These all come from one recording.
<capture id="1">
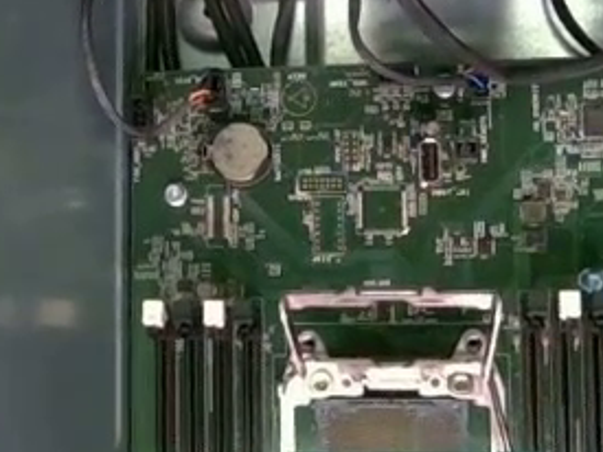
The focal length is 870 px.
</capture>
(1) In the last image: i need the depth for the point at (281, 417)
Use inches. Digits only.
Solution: 11.9
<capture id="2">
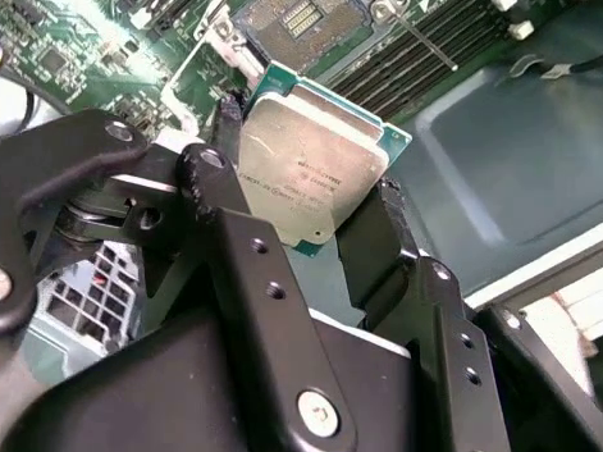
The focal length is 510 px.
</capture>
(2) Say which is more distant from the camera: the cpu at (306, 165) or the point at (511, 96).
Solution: point at (511, 96)
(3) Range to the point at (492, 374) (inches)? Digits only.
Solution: 3.7
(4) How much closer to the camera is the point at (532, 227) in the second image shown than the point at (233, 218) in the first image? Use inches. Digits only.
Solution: 3.6
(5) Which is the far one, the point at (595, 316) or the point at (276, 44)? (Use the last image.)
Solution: point at (595, 316)
